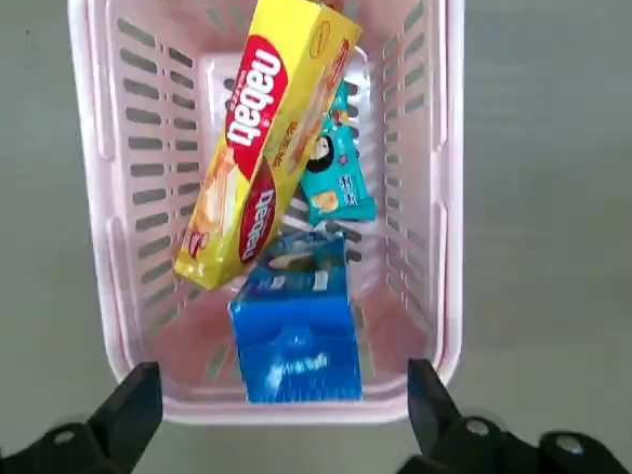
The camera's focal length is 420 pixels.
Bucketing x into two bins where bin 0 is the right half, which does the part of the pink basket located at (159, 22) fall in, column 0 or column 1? column 1
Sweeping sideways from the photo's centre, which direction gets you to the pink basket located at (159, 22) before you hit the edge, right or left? left
